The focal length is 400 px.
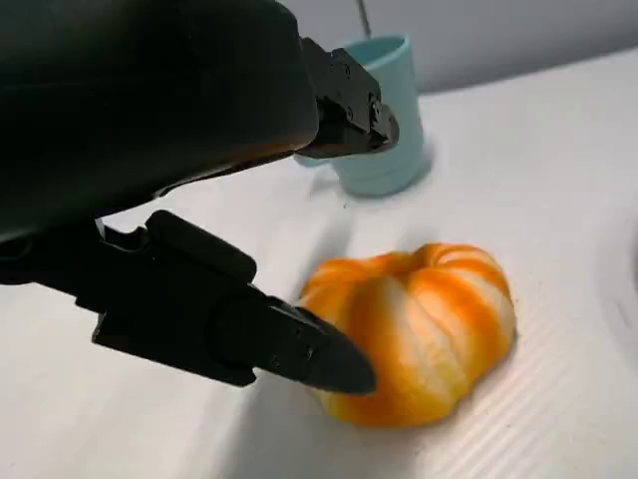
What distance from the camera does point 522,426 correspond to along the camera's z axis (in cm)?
14.9

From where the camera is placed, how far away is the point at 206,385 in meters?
0.219

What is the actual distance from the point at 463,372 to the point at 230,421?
12.0 cm

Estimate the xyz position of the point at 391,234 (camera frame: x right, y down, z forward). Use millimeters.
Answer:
(44, -5, 258)

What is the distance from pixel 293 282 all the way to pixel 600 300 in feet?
0.546

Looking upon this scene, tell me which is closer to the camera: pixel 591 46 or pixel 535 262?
pixel 535 262

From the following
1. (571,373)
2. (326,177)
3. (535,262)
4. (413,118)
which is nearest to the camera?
(571,373)

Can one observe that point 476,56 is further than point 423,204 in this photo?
Yes

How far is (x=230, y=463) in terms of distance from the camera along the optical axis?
7.13 inches

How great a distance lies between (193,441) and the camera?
197mm

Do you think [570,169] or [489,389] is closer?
[489,389]

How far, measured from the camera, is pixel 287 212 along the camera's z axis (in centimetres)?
32.4

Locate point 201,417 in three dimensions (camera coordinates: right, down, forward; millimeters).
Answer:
(-65, 93, 206)

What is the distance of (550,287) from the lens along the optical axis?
0.615 feet

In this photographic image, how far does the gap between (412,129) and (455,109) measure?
118mm

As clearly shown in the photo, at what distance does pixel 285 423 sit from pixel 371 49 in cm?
23.7

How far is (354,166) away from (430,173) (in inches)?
2.35

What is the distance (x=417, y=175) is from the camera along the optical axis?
0.969ft

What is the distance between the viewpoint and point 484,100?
1.128ft

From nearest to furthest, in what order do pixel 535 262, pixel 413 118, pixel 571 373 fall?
1. pixel 571 373
2. pixel 535 262
3. pixel 413 118

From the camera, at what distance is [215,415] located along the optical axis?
20.3 cm

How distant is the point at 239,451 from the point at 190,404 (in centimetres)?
4.6

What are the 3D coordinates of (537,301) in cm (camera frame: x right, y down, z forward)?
(10.1, 2.9, 18.4)
